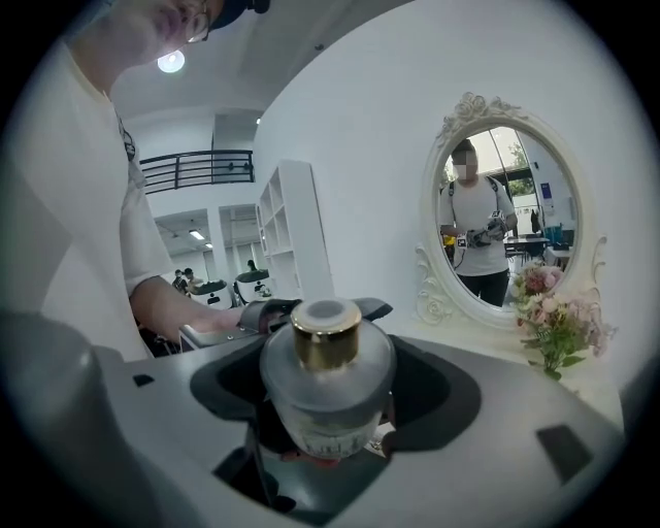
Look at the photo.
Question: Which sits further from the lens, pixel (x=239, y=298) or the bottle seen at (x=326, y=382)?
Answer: pixel (x=239, y=298)

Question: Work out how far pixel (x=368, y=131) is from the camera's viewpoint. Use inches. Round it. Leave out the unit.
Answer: 23

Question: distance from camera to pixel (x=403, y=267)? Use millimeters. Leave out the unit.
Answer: 608

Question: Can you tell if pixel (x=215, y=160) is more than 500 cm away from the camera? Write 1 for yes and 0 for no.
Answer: 0

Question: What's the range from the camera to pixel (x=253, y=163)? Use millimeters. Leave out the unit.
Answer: 2741

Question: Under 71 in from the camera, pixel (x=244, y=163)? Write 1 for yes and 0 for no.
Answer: 0

